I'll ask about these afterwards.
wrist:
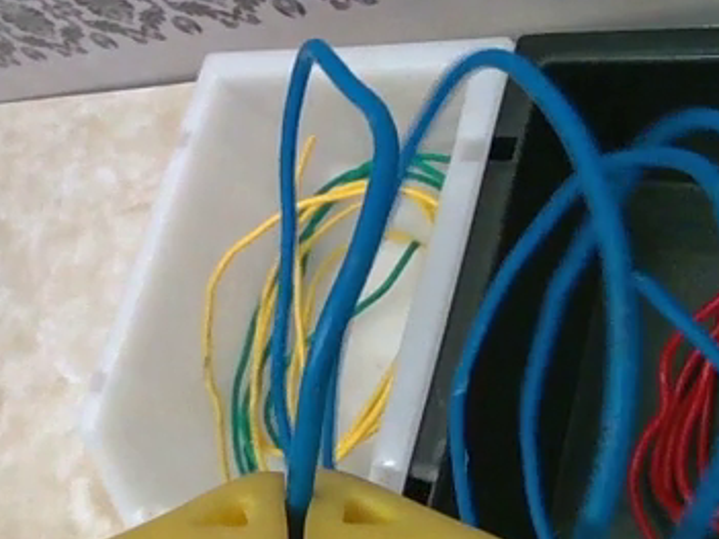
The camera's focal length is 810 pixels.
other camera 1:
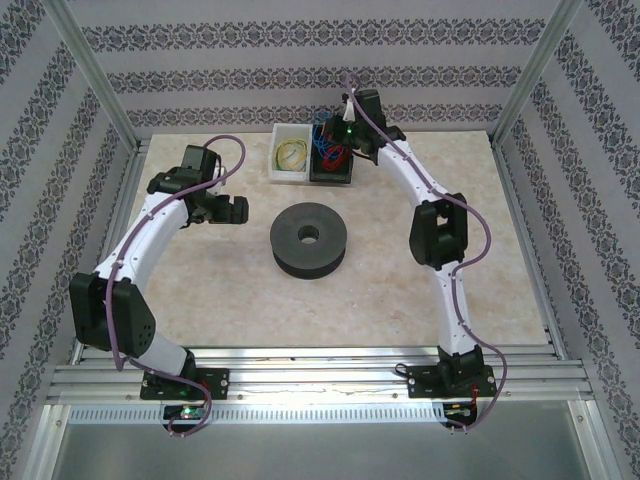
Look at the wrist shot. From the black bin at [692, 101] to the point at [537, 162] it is 0.042 m.
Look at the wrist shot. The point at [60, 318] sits 0.409 m from the camera.
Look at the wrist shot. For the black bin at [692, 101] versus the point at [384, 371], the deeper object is the point at [384, 371].
